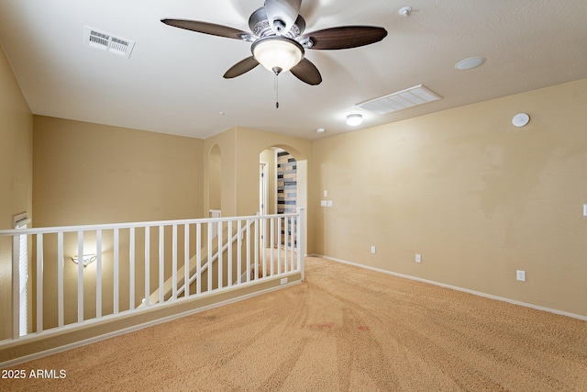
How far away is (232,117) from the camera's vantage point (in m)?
4.08

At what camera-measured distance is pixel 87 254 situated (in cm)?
423

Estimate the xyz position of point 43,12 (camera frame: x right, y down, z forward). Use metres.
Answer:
(-1.65, -1.21, 1.75)

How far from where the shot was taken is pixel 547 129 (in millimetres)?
2918

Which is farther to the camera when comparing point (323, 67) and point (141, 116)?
point (141, 116)

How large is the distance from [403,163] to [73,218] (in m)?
5.33

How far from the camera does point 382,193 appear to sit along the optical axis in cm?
444

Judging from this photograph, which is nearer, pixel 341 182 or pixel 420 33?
pixel 420 33

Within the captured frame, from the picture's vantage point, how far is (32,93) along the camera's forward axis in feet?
10.2

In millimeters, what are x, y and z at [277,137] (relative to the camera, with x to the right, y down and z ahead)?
(-309, -1131, 5094)

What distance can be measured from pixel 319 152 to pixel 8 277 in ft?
15.5

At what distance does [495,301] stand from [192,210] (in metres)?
5.23

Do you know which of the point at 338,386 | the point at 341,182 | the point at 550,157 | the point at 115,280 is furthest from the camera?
the point at 341,182

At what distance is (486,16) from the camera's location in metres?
1.80

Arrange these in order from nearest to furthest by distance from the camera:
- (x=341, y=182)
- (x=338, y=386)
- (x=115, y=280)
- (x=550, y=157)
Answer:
1. (x=338, y=386)
2. (x=115, y=280)
3. (x=550, y=157)
4. (x=341, y=182)

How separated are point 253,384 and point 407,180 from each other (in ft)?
11.4

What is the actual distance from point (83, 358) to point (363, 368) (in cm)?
211

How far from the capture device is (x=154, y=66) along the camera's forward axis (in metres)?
2.47

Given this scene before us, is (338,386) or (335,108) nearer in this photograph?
(338,386)

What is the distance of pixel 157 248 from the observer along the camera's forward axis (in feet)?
16.5

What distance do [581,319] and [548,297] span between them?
29 cm

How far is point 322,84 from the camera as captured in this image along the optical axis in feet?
9.44

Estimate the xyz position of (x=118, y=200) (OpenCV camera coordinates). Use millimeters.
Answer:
(-3087, 81, 4672)
